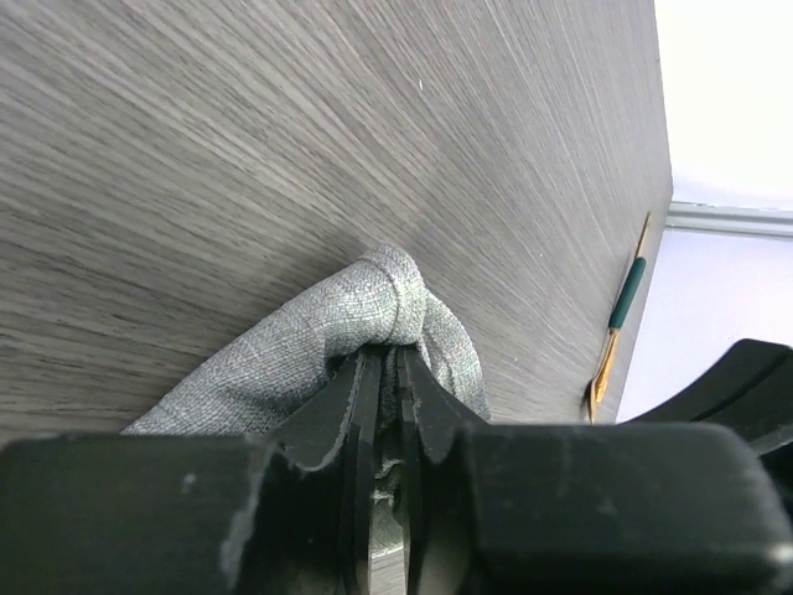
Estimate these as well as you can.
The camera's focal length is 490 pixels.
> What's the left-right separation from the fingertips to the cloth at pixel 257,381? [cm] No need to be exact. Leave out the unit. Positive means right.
-3
